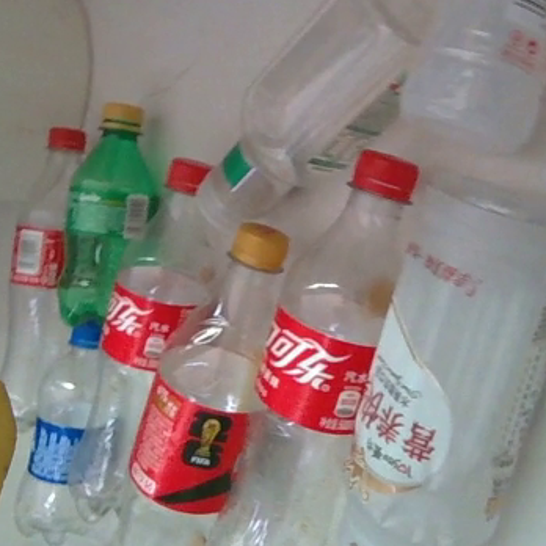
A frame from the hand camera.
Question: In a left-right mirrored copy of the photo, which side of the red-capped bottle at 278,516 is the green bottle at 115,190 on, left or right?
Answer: right

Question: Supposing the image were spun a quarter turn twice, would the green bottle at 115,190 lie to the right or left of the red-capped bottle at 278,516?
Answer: right

